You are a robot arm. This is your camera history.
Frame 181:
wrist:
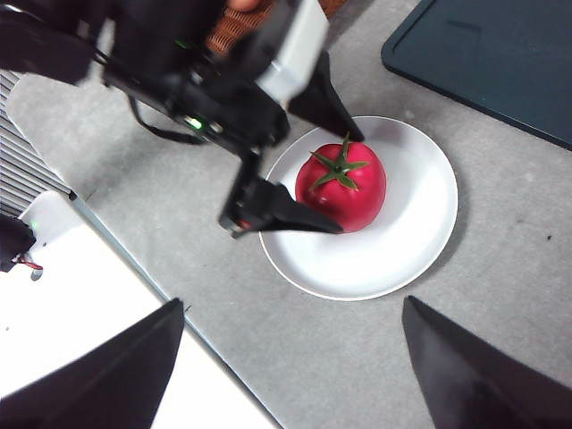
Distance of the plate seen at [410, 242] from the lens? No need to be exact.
351 mm
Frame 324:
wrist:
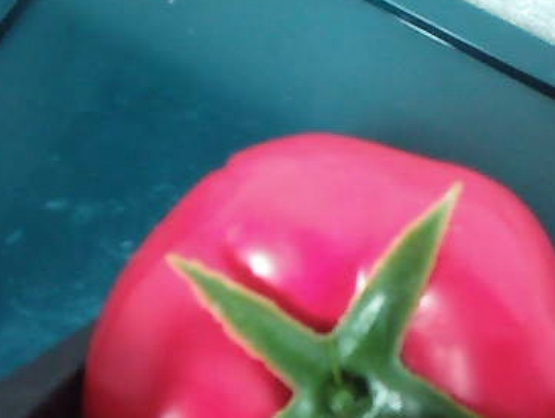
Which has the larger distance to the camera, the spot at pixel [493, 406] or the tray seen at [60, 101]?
the tray seen at [60, 101]
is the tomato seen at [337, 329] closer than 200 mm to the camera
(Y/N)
Y
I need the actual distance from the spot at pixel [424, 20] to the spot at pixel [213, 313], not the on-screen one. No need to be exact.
103 mm
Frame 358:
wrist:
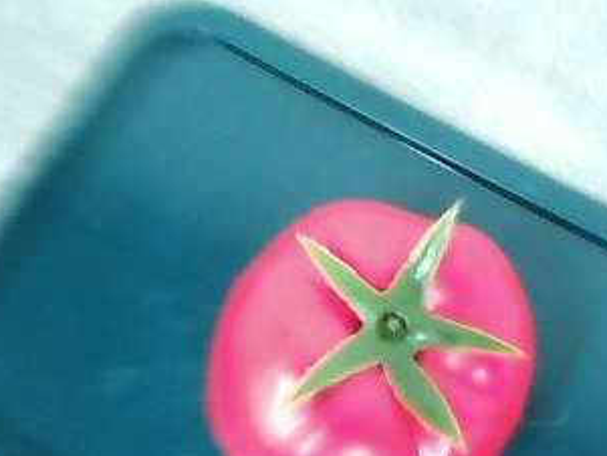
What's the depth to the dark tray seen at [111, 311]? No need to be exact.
277 mm
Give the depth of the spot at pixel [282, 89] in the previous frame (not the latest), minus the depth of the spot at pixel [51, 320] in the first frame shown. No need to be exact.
-289 mm
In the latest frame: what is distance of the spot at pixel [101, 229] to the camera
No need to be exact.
288 mm
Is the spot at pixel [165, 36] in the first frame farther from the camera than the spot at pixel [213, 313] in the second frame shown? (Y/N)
Y
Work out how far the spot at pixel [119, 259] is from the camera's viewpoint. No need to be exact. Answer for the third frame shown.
283 mm
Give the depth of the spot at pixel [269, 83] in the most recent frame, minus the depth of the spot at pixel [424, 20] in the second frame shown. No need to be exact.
139 mm
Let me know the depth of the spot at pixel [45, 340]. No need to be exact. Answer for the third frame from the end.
447 mm
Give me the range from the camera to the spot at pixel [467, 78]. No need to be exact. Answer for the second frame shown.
160 mm
